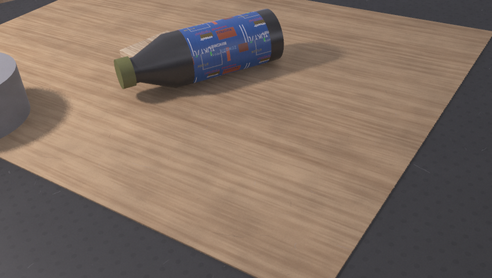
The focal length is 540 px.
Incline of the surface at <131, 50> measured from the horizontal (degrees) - 0 degrees
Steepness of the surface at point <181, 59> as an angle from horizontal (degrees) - 67 degrees
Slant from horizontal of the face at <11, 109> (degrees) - 90 degrees
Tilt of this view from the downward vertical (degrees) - 55 degrees
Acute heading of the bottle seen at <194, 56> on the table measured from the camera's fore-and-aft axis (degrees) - 66 degrees
